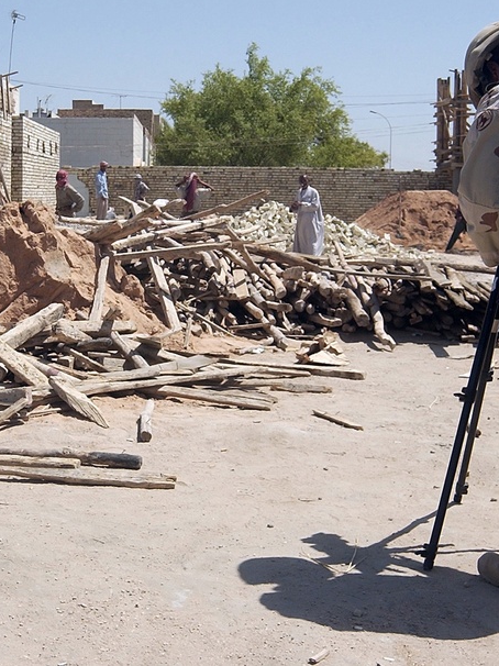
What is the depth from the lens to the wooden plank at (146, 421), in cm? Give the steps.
Edge pixels: (148, 400), (144, 443)
Physical span across the line of sight ≈ 27.9 cm
Span in the image = sqrt((148 - 144)^2 + (443 - 400)^2) = 43 px
Focal length ≈ 850 px
Distance from the camera = focal length * physical span / span in the image = 850 * 27.9 / 43 = 551.5 cm
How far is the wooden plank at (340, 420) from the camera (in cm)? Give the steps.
Edge pixels: (312, 411), (363, 430)
Physical span across the line of sight ≈ 38.2 cm
Span in the image = sqrt((363 - 312)^2 + (430 - 411)^2) = 54 px
Distance from the camera = focal length * physical span / span in the image = 850 * 38.2 / 54 = 601.3 cm
